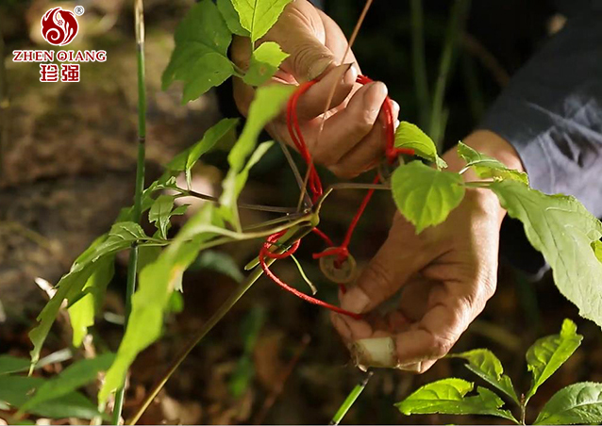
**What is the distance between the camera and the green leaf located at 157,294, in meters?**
Roughly 0.510 m from the viewpoint.

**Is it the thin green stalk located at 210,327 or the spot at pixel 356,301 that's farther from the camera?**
That would be the spot at pixel 356,301.

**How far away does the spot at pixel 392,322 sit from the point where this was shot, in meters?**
Roughly 0.871 m from the viewpoint.

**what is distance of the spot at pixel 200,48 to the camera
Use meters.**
That's 0.688 m.

